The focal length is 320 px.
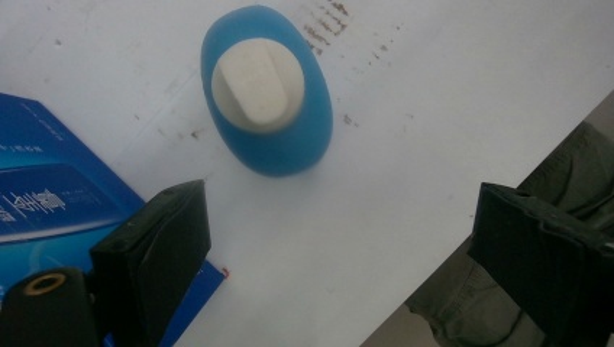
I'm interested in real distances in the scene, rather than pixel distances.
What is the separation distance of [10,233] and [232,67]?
0.530 ft

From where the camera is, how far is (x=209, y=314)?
1.003ft

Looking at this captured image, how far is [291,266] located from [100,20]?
0.29m

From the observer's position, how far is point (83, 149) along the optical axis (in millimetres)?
286

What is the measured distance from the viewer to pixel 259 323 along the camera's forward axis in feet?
1.00

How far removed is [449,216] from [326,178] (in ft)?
0.41

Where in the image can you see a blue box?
(51, 195)

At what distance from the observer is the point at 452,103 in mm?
297

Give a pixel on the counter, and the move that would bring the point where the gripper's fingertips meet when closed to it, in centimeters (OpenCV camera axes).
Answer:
(406, 109), offset (8.4, -6.9, 18.3)

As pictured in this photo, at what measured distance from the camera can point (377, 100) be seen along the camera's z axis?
11.67 inches

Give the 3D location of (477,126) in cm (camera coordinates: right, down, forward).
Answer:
(16.2, -4.5, 29.8)

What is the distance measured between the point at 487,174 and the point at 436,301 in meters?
0.21

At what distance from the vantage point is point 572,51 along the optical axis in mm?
294

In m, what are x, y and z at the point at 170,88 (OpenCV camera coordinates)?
(-0.130, -0.080, 0.296)

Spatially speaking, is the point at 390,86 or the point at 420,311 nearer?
the point at 390,86

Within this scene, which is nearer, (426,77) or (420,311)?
(426,77)

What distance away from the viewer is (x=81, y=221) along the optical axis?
21.1 cm

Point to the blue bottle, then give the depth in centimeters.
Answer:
[267, 90], 10.0 centimeters

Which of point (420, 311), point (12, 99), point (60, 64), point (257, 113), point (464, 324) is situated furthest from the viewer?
point (420, 311)

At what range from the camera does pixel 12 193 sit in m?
0.19
